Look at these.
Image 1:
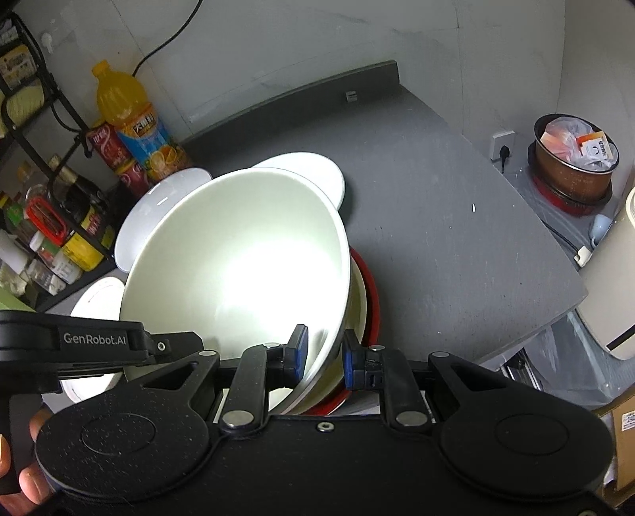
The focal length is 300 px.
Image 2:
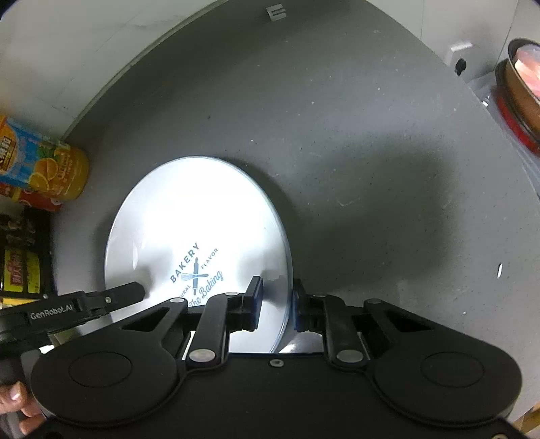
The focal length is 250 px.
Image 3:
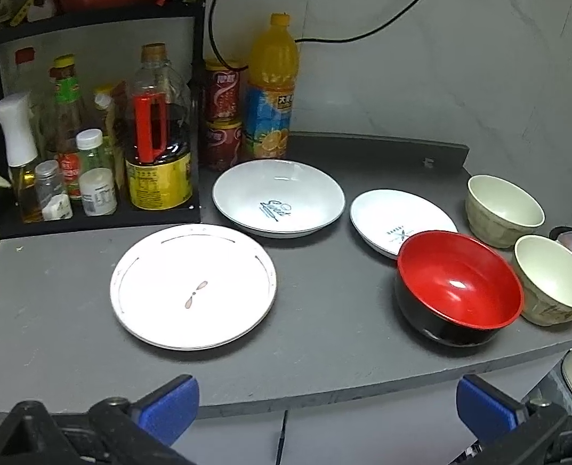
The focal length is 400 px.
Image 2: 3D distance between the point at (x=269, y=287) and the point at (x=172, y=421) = 104 millimetres
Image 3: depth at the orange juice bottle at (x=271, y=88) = 607 millimetres
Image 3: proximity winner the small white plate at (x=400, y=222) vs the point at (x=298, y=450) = the point at (x=298, y=450)
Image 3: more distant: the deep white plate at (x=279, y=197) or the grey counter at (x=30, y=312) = the deep white plate
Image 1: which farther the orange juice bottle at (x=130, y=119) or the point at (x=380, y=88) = the point at (x=380, y=88)
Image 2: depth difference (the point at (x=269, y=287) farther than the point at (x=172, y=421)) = 103 millimetres
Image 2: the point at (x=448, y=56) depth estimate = 341 millimetres
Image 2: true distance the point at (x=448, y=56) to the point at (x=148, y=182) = 584 millimetres
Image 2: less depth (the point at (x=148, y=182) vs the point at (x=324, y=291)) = the point at (x=324, y=291)
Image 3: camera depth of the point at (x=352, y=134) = 772 millimetres
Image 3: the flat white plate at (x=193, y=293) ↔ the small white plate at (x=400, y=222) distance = 336 millimetres
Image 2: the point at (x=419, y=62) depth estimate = 143 millimetres
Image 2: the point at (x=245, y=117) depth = 187 millimetres
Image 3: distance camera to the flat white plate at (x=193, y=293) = 470 millimetres
